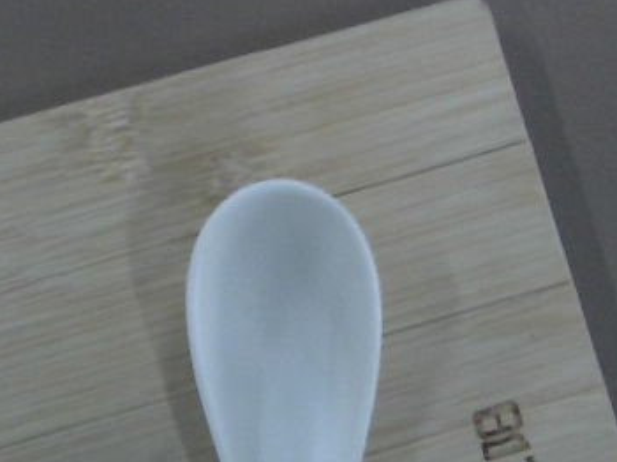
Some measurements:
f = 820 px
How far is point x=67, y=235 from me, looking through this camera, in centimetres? 16.7 centimetres.
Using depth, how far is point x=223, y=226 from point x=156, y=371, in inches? The distance is about 1.3 inches.
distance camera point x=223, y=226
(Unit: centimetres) About 16.0 centimetres from the camera.
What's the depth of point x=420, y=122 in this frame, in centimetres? 17.2 centimetres from the camera.
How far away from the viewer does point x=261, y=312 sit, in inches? About 6.3 inches.
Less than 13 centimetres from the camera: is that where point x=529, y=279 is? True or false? False
